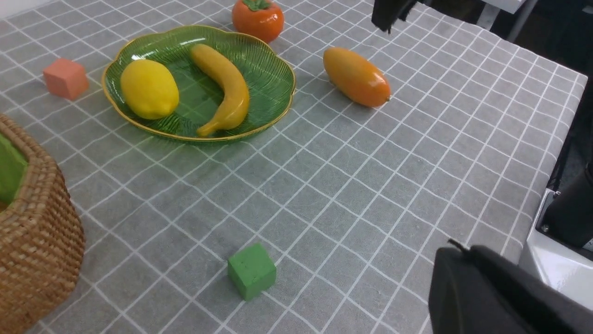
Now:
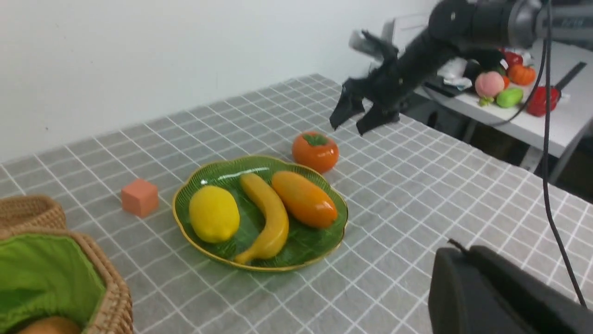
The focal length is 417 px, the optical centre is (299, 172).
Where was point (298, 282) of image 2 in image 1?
[247, 151]
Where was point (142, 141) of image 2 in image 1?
[62, 19]
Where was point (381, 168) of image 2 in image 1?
[331, 33]
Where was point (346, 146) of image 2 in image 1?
[293, 12]
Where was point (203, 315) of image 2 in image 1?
[151, 189]
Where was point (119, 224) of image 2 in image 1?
[47, 108]
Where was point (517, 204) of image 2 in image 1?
[468, 60]
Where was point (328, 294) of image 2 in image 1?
[279, 160]
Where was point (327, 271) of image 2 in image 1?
[277, 138]
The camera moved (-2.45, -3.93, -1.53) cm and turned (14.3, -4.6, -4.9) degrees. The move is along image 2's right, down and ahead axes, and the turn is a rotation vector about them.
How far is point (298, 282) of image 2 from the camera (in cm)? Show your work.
Same point in image 1: (247, 151)
Lens distortion: small
Corrected for the turn = (247, 151) rotated by (-14.3, 4.6, 4.9) degrees = (278, 253)
Parallax in y = 253 - 282 = -29 px
Pixels from centre = 253 - 172 = 81 px
Depth = (focal length * move down - pixels from centre * move ahead) / parallax = (417 * (-3.93) - 81 * (-1.53)) / (-29) = (-1638.81 - (-123.93)) / (-29) = -1514.88 / (-29) = 52.2 cm
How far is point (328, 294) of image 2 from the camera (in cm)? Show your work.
Same point in image 1: (279, 160)
Lens distortion: small
Corrected for the turn = (279, 160) rotated by (-14.3, 4.6, 4.9) degrees = (309, 265)
Parallax in y = 265 - 294 = -29 px
Pixels from centre = 265 - 172 = 93 px
Depth = (focal length * move down - pixels from centre * move ahead) / parallax = (417 * (-3.93) - 93 * (-1.53)) / (-29) = (-1638.81 - (-142.29)) / (-29) = -1496.52 / (-29) = 51.6 cm
